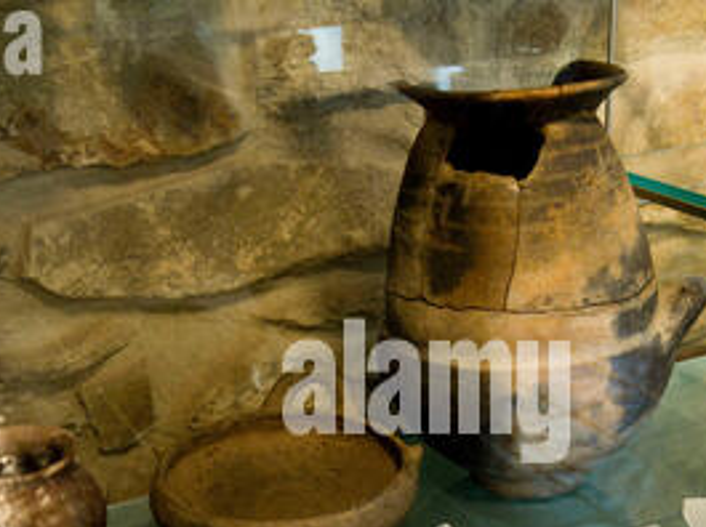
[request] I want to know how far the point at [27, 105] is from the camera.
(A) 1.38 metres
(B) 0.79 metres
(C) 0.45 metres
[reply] (A) 1.38 metres
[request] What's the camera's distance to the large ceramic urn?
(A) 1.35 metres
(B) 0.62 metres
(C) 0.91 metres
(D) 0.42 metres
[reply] (A) 1.35 metres
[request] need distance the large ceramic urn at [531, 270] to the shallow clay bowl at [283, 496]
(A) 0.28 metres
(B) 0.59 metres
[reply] (A) 0.28 metres
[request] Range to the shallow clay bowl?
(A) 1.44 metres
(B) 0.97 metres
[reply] (A) 1.44 metres
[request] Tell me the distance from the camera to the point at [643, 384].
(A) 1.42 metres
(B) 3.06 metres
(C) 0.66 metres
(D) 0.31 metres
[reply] (A) 1.42 metres
